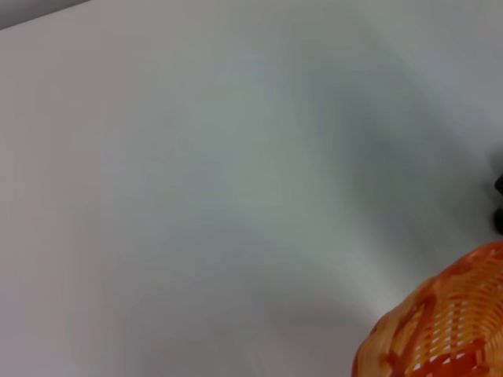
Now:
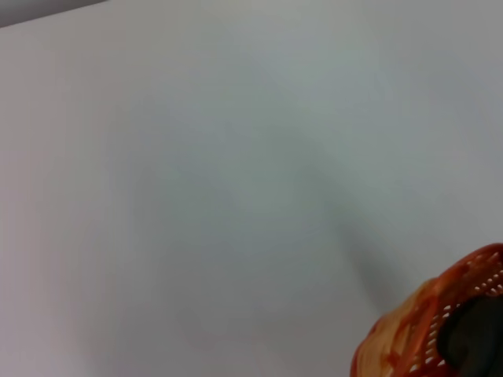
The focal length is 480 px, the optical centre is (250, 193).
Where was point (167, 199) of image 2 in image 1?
[163, 198]
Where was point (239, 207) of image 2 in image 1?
[230, 204]
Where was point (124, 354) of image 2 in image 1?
[129, 342]
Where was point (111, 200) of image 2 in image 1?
[112, 202]
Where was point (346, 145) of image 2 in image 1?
[330, 141]
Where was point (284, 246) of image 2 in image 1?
[273, 238]
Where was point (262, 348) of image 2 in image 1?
[255, 333]
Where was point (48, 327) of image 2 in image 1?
[59, 320]
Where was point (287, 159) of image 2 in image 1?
[274, 157]
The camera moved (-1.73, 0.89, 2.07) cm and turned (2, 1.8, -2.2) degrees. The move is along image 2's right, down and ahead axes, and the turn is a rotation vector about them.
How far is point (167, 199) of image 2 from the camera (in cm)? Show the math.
Match in image 1: (163, 198)
Lens distortion: small
Without the rotation = (163, 198) rotated by (-2, -1.8, 2.2) degrees = (147, 211)
Parallax in x = 147 - 167 = -20 px
Pixels from centre = 147 - 250 = -103 px
Depth = (focal length * move right - pixels from centre * move ahead) / parallax = (480 * (-1.73) - (-103) * 2.07) / (-20) = (-830.4 - (-213.21)) / (-20) = -617.19 / (-20) = 30.9 cm
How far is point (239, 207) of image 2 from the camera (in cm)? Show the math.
Match in image 1: (230, 204)
Lens distortion: small
Without the rotation = (230, 204) rotated by (-2, -1.8, 2.2) degrees = (214, 220)
Parallax in x = 214 - 239 = -25 px
Pixels from centre = 214 - 250 = -36 px
Depth = (focal length * move right - pixels from centre * move ahead) / parallax = (480 * (-1.73) - (-36) * 2.07) / (-25) = (-830.4 - (-74.52)) / (-25) = -755.88 / (-25) = 30.2 cm
